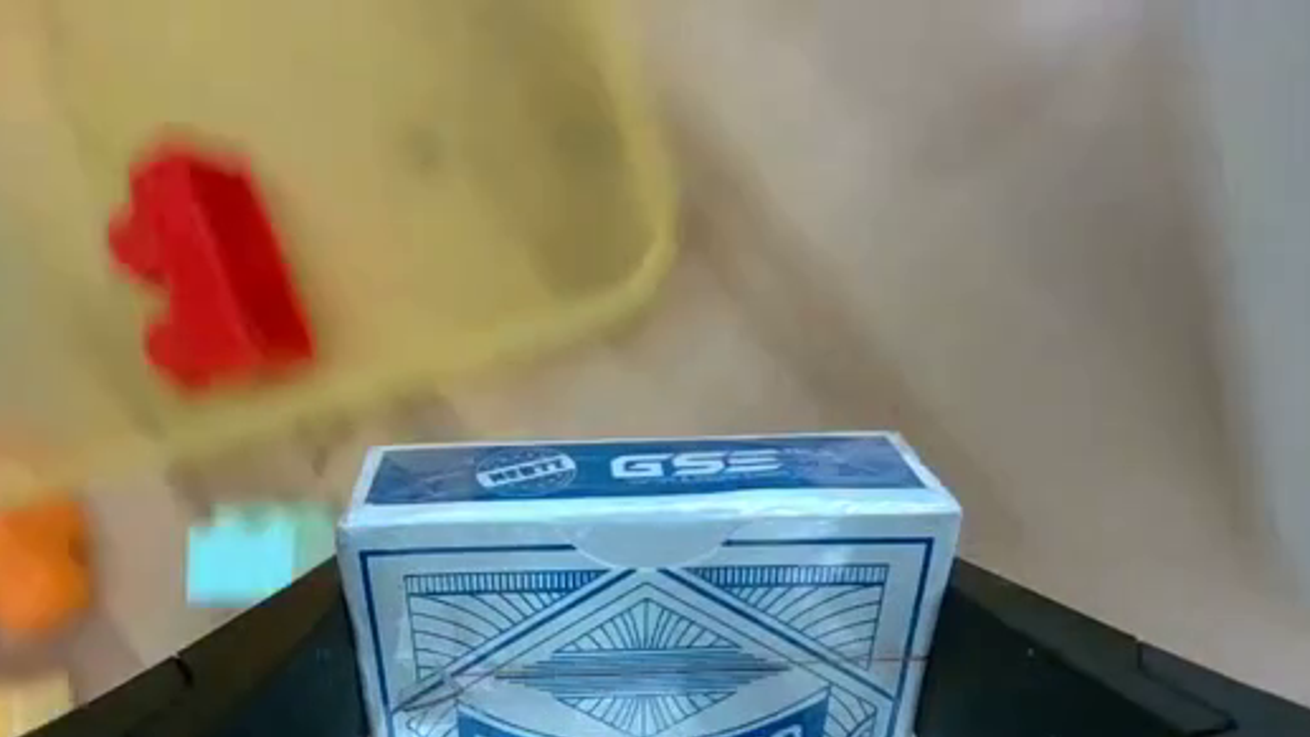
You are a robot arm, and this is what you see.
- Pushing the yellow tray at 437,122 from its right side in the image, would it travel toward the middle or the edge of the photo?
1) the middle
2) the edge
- 2
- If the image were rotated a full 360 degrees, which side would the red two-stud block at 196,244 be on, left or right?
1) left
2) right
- 1
